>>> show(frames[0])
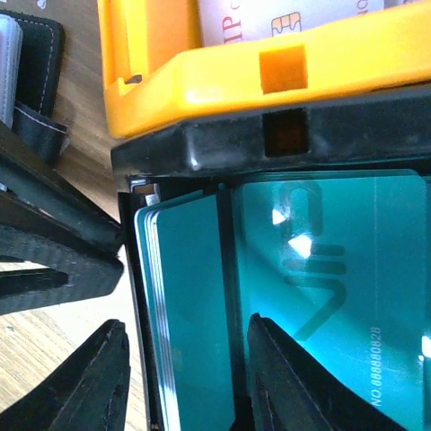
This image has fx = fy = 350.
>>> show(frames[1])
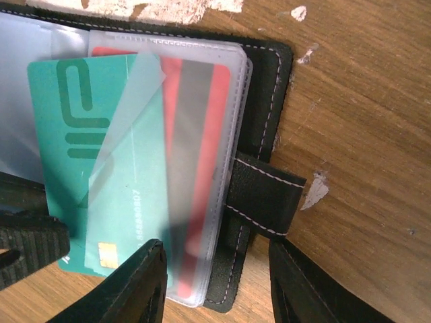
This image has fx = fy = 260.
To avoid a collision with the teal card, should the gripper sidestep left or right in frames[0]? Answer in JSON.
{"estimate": "left"}

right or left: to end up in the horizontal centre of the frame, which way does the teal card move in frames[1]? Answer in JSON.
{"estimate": "right"}

